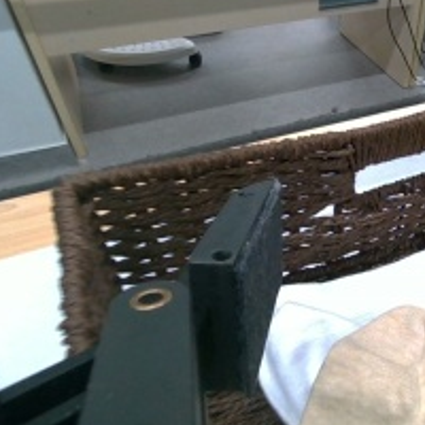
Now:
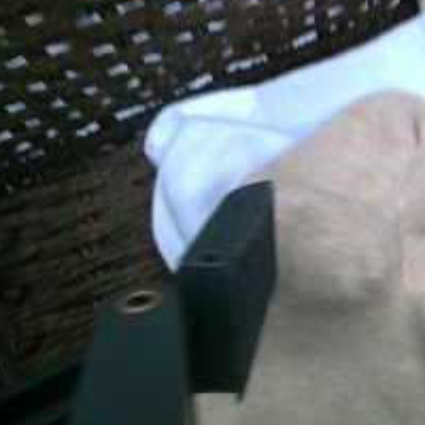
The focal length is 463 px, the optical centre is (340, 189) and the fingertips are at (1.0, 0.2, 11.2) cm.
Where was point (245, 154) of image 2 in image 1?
[320, 330]
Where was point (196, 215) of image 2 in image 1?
[289, 365]
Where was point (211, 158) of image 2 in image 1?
[299, 330]
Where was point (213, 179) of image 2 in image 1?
[300, 343]
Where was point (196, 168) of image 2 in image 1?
[290, 335]
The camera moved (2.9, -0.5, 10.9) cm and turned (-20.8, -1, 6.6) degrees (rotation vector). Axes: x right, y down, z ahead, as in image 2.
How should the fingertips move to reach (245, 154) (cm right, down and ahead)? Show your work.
Same point in image 1: (320, 330)
Lens distortion: small
With the camera's turn undone = (320, 330) rotated by (20.8, 1, -6.6) degrees = (335, 159)
Disparity in x = 335 - 245 = 90 px
Pixels from centre = 335 - 340 = -5 px
Depth = (focal length * move right - pixels from centre * move ahead) / disparity = (463 * 2.9 - (-5) * 10.9) / 90 = (1342.7 - (-54.5)) / 90 = 1397.2 / 90 = 15.5 cm
Right of the camera = (x - centre x) * depth / focal length = (245 - 340) * 15.5 / 463 = -3.2 cm
Down from the camera = (y - centre y) * depth / focal length = (154 - 189) * 15.5 / 463 = -1.2 cm
Offset = (right, down, depth) - fingertips = (-3.2, -1.2, 15.5) - (1.0, 0.2, 11.2) = (-4.2, -1.4, 4.3) cm
Between the fingers? no
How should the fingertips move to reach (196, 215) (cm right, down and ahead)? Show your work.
Same point in image 1: (289, 365)
Lens distortion: small
With the camera's turn undone = (289, 365) rotated by (20.8, 1, -6.6) degrees = (310, 193)
Disparity in x = 310 - 196 = 114 px
Pixels from centre = 310 - 340 = -30 px
Depth = (focal length * move right - pixels from centre * move ahead) / disparity = (463 * 2.9 - (-30) * 10.9) / 114 = (1342.7 - (-327)) / 114 = 1669.7 / 114 = 14.6 cm
Right of the camera = (x - centre x) * depth / focal length = (196 - 340) * 14.6 / 463 = -4.5 cm
Down from the camera = (y - centre y) * depth / focal length = (215 - 189) * 14.6 / 463 = 0.8 cm
Offset = (right, down, depth) - fingertips = (-4.5, 0.8, 14.6) - (1.0, 0.2, 11.2) = (-5.5, 0.6, 3.4) cm
Between the fingers? no
